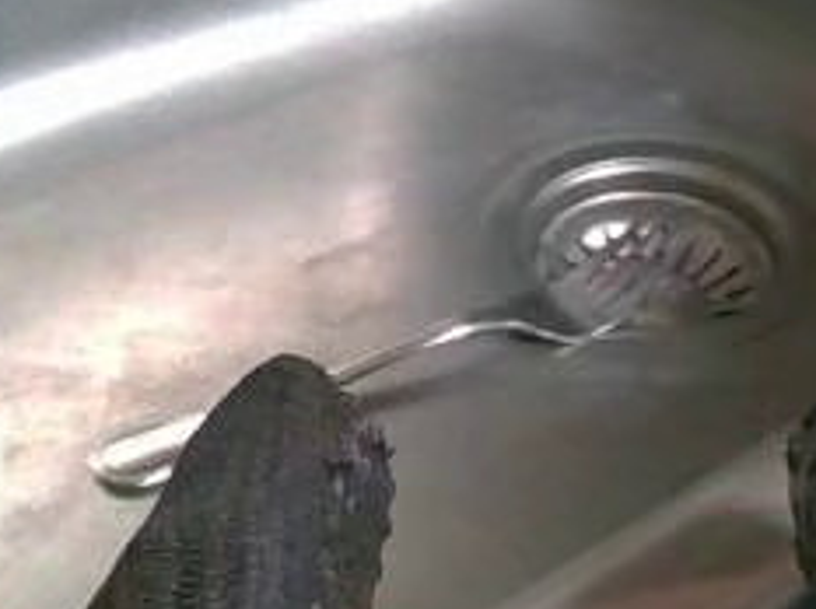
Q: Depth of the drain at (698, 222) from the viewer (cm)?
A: 46.2 cm.
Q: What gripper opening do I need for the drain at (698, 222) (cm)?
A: Roughly 8.1 cm.
